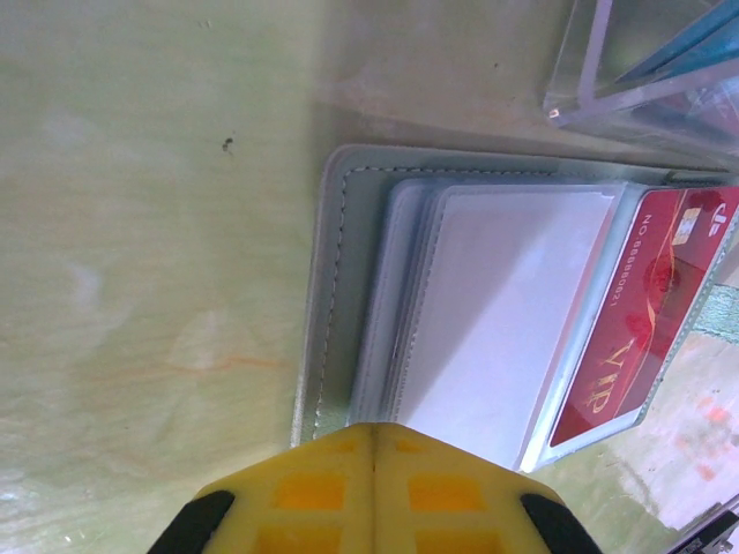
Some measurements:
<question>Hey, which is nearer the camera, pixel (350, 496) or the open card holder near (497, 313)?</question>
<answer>pixel (350, 496)</answer>
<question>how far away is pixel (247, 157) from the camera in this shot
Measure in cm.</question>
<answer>6.8 cm</answer>
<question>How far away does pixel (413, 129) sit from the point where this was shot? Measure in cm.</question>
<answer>8.1 cm</answer>
